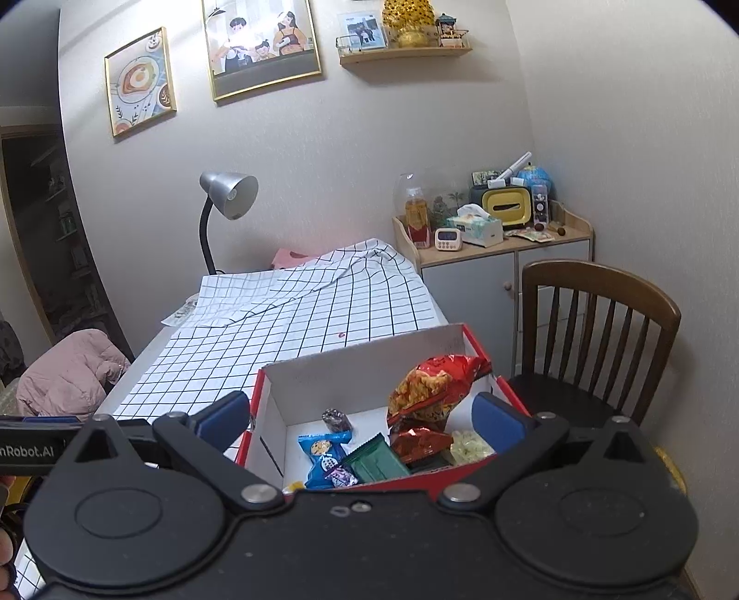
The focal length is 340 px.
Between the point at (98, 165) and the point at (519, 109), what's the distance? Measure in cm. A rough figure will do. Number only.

167

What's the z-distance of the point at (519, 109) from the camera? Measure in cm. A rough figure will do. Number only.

103

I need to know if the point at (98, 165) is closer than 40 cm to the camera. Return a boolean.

false

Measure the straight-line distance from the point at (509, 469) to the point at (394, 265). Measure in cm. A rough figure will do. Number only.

92

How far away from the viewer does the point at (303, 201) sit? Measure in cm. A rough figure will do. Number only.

115

